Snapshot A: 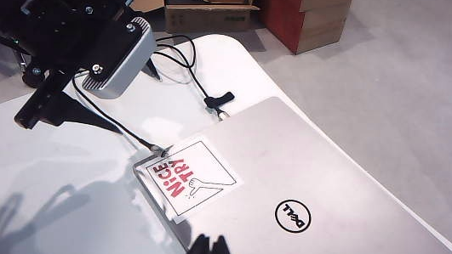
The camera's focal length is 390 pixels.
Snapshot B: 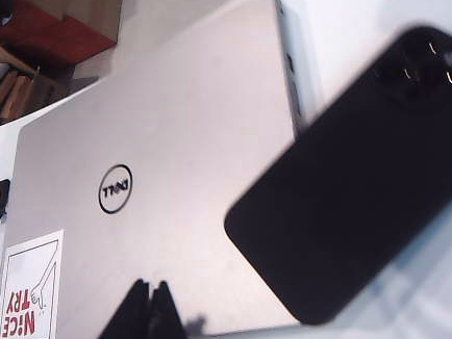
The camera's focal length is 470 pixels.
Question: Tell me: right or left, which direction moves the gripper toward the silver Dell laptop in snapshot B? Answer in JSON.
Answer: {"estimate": "left"}

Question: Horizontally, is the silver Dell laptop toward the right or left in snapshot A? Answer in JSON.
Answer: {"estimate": "right"}

